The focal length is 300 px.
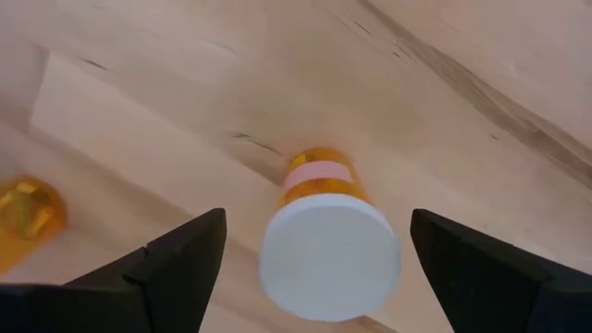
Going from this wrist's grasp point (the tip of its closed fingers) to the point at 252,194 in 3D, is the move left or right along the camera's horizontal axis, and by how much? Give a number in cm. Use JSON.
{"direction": "left", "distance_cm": 3.3}

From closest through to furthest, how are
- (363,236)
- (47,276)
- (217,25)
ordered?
(363,236), (217,25), (47,276)

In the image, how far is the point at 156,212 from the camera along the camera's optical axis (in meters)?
0.162

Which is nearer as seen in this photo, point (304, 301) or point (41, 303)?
point (41, 303)

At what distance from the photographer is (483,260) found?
2.80 inches

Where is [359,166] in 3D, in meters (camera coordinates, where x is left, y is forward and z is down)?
(-0.032, 0.148, -0.001)

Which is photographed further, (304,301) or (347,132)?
(347,132)

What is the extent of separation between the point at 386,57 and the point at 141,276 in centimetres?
12.3

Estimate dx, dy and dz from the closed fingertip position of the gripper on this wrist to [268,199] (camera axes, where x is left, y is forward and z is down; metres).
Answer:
(0.024, 0.047, -0.003)

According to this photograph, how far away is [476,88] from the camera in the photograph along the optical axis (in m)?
0.134

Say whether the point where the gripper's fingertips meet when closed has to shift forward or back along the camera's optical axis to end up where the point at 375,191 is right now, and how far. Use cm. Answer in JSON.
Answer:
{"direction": "forward", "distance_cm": 4.4}

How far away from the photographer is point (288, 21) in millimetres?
127

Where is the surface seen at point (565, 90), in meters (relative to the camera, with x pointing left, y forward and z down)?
(-0.122, 0.132, -0.035)

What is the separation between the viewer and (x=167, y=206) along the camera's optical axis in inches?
6.32

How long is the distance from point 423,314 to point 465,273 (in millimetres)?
122

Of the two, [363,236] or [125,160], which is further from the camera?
[125,160]

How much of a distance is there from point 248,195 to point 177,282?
8.7cm

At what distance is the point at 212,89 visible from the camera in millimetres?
138

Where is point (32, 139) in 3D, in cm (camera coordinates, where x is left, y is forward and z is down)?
(13.3, 15.1, -1.5)

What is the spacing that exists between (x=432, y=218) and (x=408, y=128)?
0.060 meters

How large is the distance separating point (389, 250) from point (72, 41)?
0.522 feet

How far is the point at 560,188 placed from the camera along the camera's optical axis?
14.8cm

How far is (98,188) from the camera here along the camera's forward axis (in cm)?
15.9

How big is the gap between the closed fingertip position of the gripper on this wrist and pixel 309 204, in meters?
0.023

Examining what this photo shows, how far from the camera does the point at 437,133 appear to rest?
0.141 metres

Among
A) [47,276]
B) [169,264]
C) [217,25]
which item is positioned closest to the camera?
[169,264]

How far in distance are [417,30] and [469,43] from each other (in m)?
0.024
